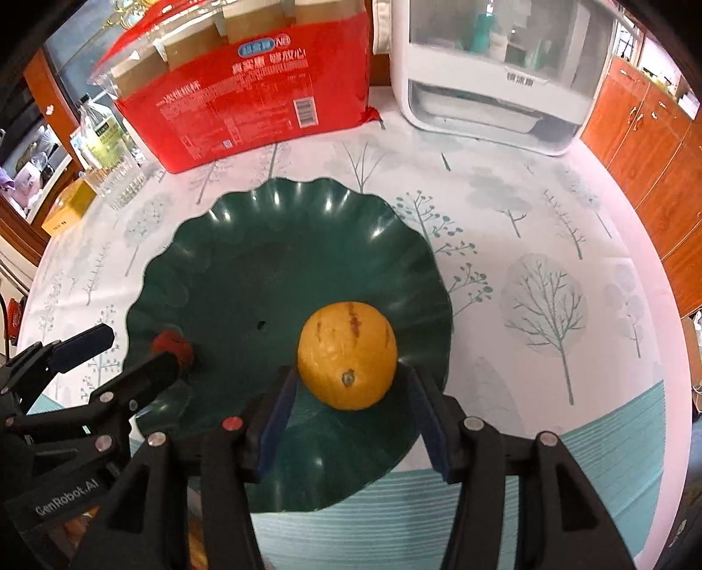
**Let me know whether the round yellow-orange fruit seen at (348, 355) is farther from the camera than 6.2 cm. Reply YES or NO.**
YES

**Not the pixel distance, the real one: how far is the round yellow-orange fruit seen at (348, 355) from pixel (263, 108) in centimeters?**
about 27.3 cm

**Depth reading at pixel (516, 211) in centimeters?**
about 21.1 cm

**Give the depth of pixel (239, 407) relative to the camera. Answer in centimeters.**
about 15.4 cm

